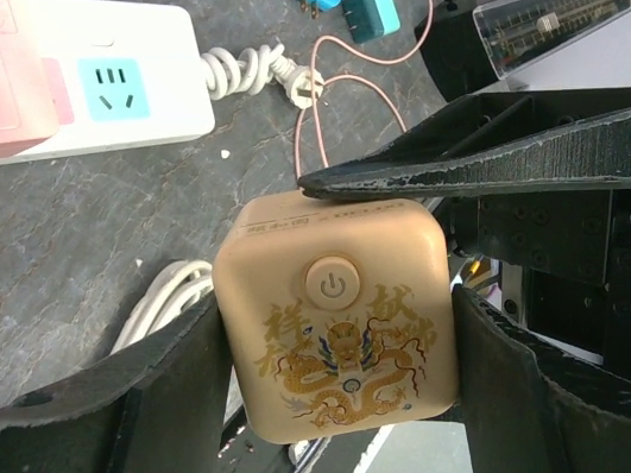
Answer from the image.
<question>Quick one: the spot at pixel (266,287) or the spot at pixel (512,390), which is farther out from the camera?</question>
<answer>The spot at pixel (266,287).</answer>
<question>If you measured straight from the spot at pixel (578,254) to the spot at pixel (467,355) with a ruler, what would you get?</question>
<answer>About 2.5 inches.</answer>
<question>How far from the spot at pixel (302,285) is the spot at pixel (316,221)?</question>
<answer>About 0.6 inches.</answer>
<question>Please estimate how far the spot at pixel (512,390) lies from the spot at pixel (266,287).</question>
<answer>About 2.2 inches.</answer>
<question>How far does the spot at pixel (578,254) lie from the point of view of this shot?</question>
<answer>About 6.3 inches.</answer>
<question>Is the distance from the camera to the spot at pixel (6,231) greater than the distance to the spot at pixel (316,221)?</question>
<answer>Yes.</answer>
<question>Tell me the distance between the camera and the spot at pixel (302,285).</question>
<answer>About 4.6 inches.</answer>
